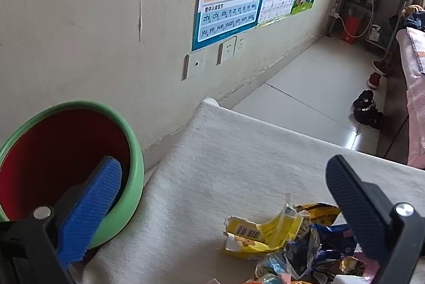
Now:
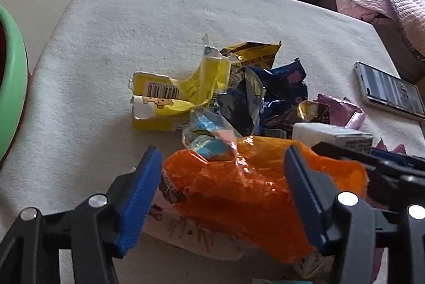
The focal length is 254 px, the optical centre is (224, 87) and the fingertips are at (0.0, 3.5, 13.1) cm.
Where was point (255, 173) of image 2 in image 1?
out of view
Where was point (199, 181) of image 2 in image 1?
out of view
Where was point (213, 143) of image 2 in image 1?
[275, 280]
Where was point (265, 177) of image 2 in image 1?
out of view
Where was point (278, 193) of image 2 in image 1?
out of view
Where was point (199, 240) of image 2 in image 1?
out of view
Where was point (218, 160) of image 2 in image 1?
out of view
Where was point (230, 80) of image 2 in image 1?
[299, 230]
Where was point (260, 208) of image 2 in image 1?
out of view
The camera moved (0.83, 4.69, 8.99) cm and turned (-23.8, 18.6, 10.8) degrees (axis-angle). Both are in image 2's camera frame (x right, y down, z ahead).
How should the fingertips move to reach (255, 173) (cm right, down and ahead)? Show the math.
Match in image 1: out of view, so can't triangulate
Depth ≈ 12.5 cm
Right of the camera ≈ 1.6 cm
Down from the camera ≈ 4.5 cm
From the fingertips = (right, down, depth) − fingertips = (1.6, 4.5, 12.5) − (0.0, 3.5, 13.1) = (1.6, 1.0, -0.6) cm
Between the fingers? yes
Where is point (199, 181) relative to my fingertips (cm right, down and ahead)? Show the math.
Match in image 1: out of view, so can't triangulate
Depth ≈ 12.4 cm
Right of the camera ≈ -1.3 cm
Down from the camera ≈ 4.9 cm
From the fingertips = (right, down, depth) − fingertips = (-1.3, 4.9, 12.4) − (0.0, 3.5, 13.1) = (-1.3, 1.4, -0.7) cm
Between the fingers? maybe
